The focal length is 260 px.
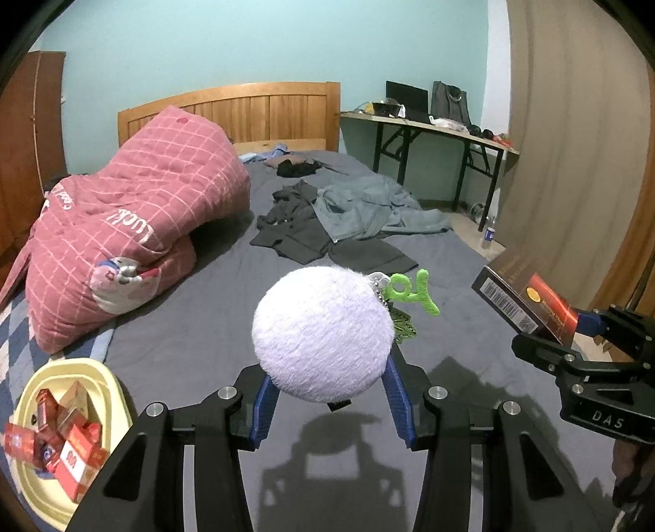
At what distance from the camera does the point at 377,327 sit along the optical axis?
0.088 meters

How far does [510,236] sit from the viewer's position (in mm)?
1504

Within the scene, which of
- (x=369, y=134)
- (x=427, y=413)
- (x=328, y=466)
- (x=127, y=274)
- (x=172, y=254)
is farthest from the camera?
(x=369, y=134)

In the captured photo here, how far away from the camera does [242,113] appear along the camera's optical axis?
1.287 metres

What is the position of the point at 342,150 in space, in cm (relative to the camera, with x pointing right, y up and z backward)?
(9.6, 78.0, -161.0)

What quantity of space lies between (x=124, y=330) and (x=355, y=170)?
1.045 metres

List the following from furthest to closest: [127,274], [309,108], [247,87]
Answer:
[309,108] > [247,87] > [127,274]

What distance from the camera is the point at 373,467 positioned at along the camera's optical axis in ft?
0.634

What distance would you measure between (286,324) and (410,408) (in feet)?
0.160

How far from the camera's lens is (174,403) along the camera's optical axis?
23.9cm

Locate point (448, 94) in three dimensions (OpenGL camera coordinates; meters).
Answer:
(0.867, 1.270, -1.414)

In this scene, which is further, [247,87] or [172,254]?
[247,87]

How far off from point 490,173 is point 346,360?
2.048 metres

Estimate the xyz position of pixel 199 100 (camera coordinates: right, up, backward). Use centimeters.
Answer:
(-76.6, 99.6, -115.7)

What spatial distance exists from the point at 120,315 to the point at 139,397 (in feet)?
0.609

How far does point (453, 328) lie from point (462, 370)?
3.10 inches

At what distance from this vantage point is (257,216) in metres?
0.671

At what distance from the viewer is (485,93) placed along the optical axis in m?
1.451

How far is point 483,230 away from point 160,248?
2042mm

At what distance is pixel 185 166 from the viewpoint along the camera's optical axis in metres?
0.420

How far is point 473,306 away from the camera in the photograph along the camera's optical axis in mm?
385

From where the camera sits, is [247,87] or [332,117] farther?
[332,117]

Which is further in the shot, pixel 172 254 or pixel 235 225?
pixel 235 225
